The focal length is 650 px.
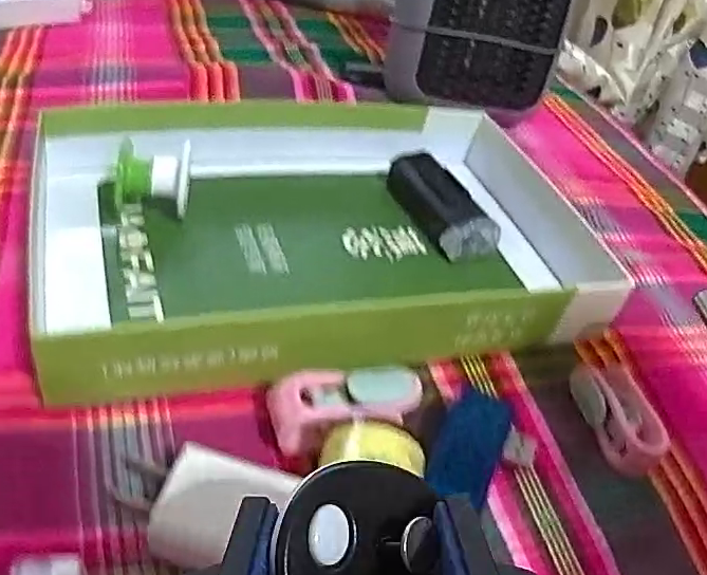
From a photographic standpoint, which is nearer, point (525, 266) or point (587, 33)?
point (525, 266)

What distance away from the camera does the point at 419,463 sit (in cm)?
18.3

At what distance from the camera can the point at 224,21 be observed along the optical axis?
486 millimetres

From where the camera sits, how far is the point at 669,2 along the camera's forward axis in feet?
2.194

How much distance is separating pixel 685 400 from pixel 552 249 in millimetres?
98

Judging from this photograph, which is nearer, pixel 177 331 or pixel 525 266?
pixel 177 331

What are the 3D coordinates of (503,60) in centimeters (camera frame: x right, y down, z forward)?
(9.6, -14.7, 39.4)

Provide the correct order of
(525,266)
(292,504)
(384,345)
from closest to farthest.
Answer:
(292,504) → (384,345) → (525,266)

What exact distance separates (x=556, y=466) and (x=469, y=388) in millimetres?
45

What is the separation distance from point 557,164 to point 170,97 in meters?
0.250

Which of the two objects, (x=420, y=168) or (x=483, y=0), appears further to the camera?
(x=483, y=0)

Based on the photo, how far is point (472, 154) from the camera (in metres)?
0.368

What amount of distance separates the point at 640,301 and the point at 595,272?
52mm

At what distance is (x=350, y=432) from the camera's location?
0.600 ft

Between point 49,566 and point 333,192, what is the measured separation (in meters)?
0.227

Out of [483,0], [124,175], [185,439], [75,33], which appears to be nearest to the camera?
[185,439]

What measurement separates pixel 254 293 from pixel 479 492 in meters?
0.117

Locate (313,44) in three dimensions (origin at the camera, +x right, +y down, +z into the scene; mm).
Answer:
(-31, -188, 480)

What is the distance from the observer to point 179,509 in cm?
16.2

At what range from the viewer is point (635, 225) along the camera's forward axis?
0.381m

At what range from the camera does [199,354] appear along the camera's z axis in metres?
0.200

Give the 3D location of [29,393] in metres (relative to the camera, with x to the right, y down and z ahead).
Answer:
(-0.109, 0.034, 0.197)

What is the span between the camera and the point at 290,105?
1.027 feet
